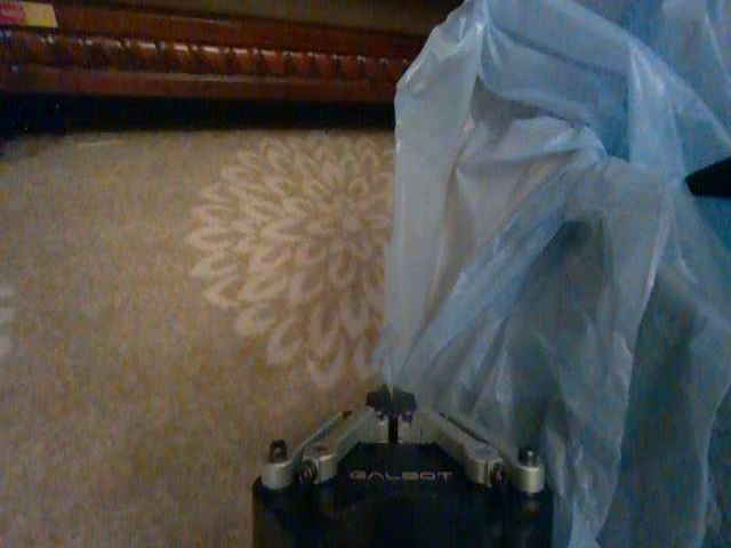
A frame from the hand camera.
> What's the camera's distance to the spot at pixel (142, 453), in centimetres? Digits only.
31.9
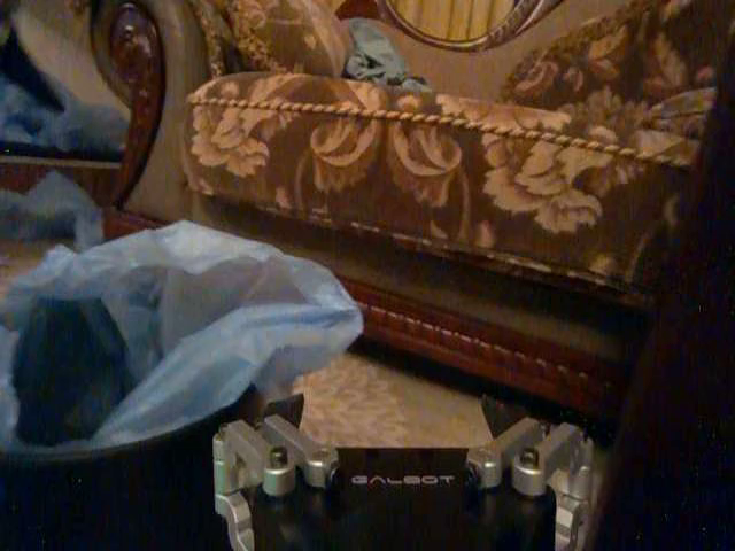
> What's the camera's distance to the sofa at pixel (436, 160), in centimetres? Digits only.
66.0
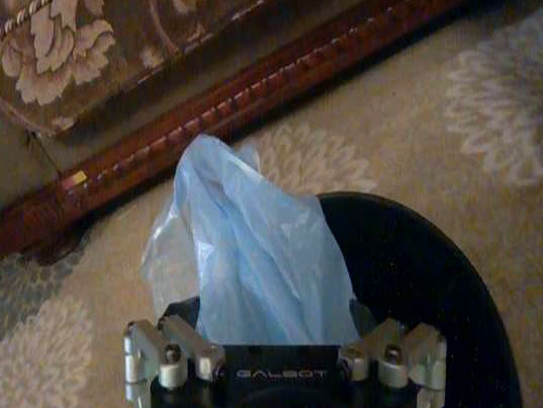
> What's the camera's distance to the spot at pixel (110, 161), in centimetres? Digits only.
71.7
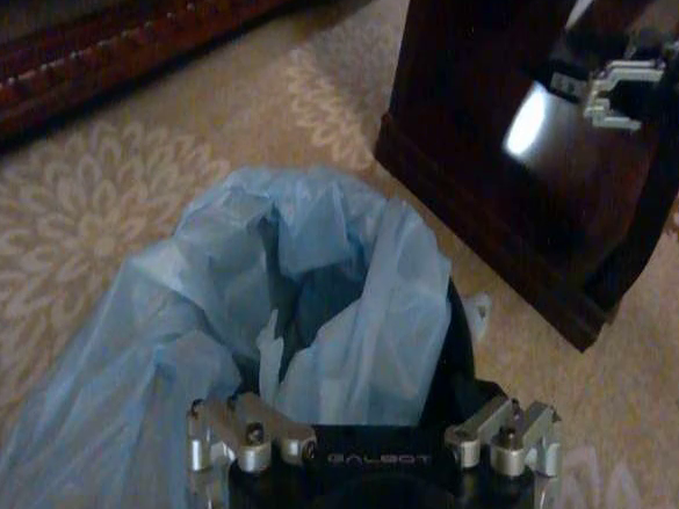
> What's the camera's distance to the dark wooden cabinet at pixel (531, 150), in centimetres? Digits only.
55.4
